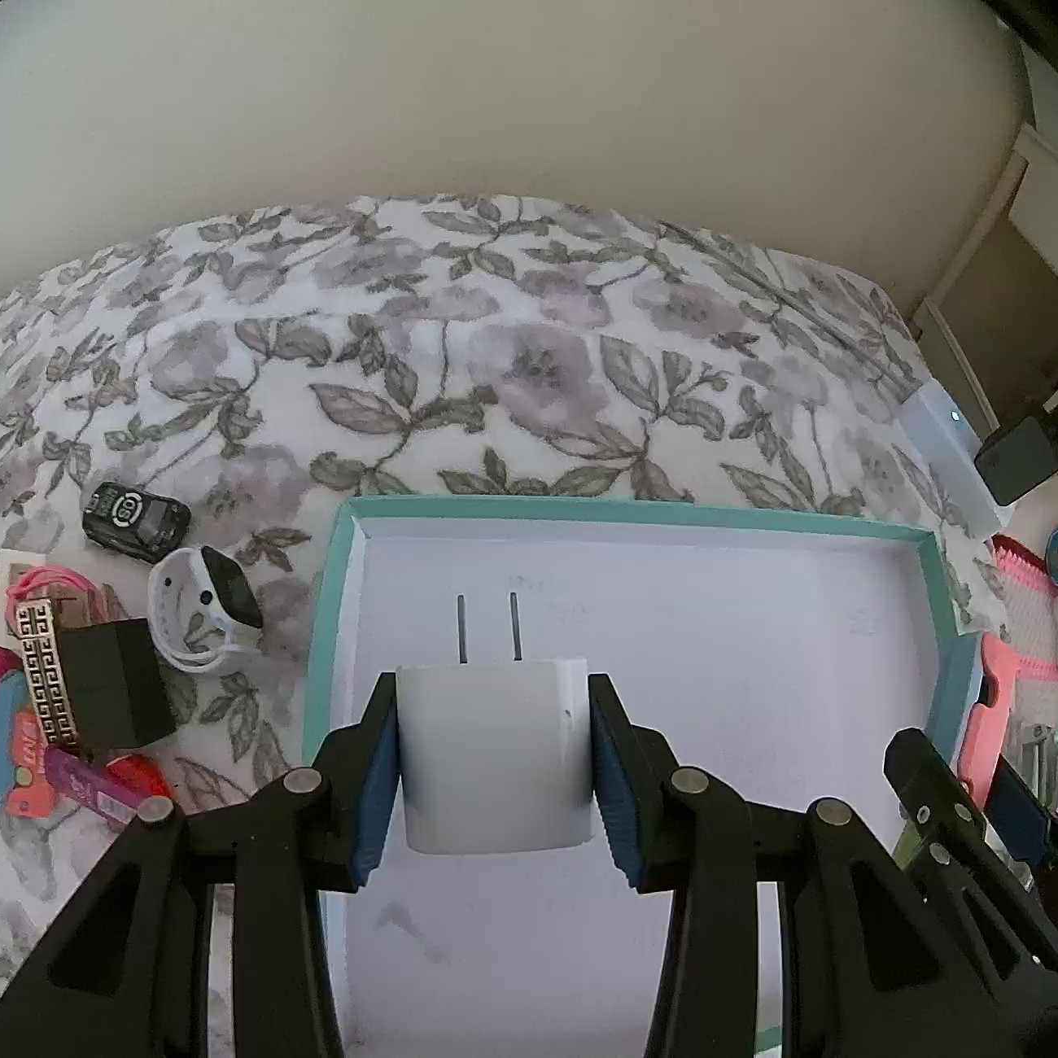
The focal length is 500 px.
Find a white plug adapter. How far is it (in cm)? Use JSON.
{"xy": [493, 740], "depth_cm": 9.6}
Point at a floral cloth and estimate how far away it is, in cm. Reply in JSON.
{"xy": [268, 365], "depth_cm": 24.9}
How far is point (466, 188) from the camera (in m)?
0.341
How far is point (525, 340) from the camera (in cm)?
24.2
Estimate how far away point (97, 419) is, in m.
0.238
